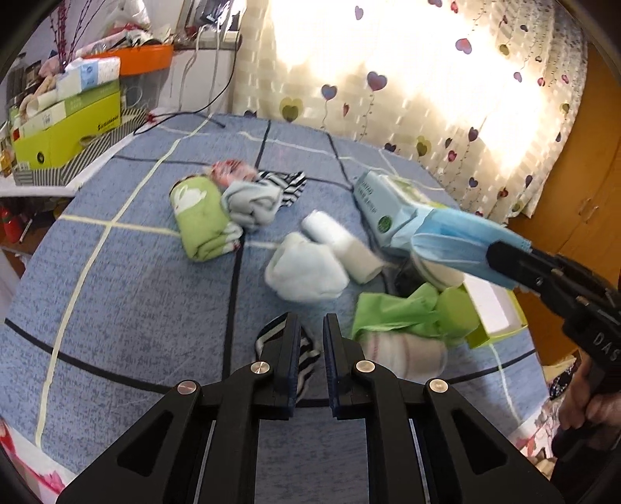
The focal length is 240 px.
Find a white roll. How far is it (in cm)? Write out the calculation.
Location: (342, 244)
Edges: (307, 216), (375, 277)
Apparent span = √((375 - 307)² + (277 - 216)²) = 91 px
Physical span ≈ 10.4 cm
Distance = focal length · physical span / apparent span = 240 · 10.4 / 91 = 27.4 cm
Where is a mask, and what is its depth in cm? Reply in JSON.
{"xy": [458, 240], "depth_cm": 13.0}
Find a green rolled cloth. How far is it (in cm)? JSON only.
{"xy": [202, 225], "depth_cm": 20.9}
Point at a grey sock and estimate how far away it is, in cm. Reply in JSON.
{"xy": [252, 202], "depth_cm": 21.1}
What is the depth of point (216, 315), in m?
0.185
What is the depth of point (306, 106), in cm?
55.3
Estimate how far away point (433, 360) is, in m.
0.159
